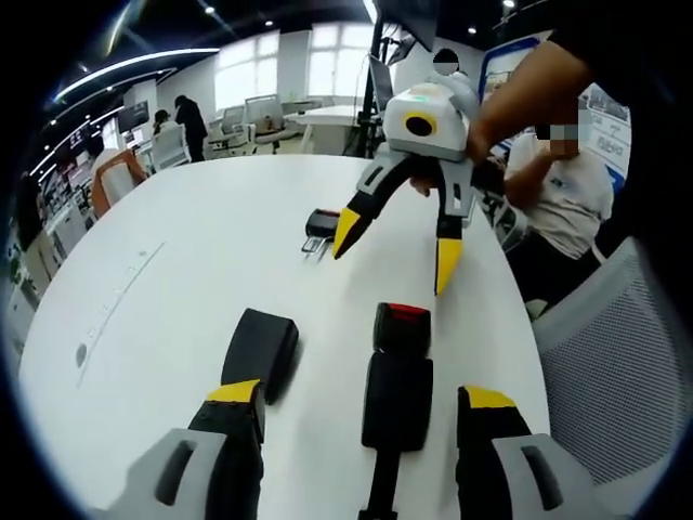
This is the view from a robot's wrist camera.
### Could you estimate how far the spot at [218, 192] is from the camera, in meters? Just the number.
0.42

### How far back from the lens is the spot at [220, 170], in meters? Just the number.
0.53

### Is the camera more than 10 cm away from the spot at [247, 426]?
no

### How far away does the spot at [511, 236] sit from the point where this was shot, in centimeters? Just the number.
79

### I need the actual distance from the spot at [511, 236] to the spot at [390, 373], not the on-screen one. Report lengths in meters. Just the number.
0.92

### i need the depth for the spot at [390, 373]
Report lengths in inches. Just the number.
6

